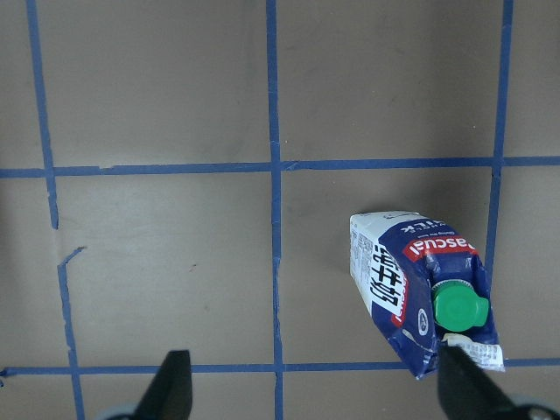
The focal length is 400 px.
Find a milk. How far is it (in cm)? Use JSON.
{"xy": [416, 283], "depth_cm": 28.2}
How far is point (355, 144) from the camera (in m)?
0.434
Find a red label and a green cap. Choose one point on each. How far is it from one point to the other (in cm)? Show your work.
Red label: pixel (437, 247), depth ≈ 28.4 cm
Green cap: pixel (459, 308), depth ≈ 26.4 cm
Difference in the image plane ≈ 3.9 cm
Depth difference = 28.4 - 26.4 = 2.0 cm
Total distance = sqrt(difference in the image plane^2 + depth difference^2) = sqrt(3.9^2 + 2.0^2) = 4.4 cm
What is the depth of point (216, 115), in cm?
42.8
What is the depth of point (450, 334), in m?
0.272
